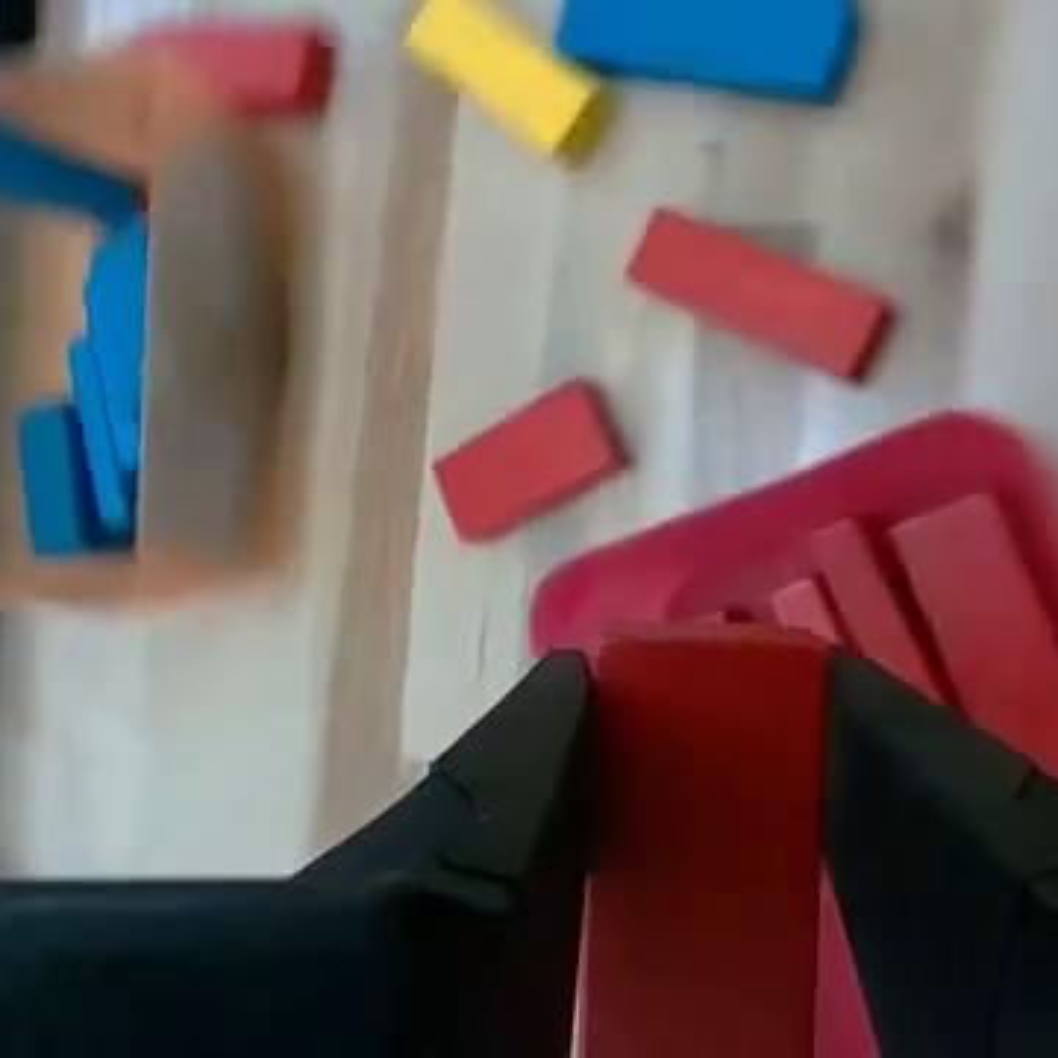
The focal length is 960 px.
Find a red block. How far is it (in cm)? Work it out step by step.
Location: (792, 307)
Edge pixels: (642, 243), (878, 343)
Size in pixels = √((878 - 642)² + (343 - 243)²) = 256 px
Physical size ≈ 7.5 cm
Depth = focal length · physical size / size in pixels = 960 · 7.5 / 256 = 28.1 cm
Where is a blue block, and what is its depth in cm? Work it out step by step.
Location: (765, 48)
Edge pixels: (562, 51), (853, 51)
Size in pixels = 853 - 562 = 291 px
Physical size ≈ 8.8 cm
Depth = focal length · physical size / size in pixels = 960 · 8.8 / 291 = 29.0 cm
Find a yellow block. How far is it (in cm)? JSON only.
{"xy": [545, 98], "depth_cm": 29.4}
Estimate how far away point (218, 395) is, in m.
0.330
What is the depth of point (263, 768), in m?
0.364
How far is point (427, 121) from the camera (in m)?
0.330
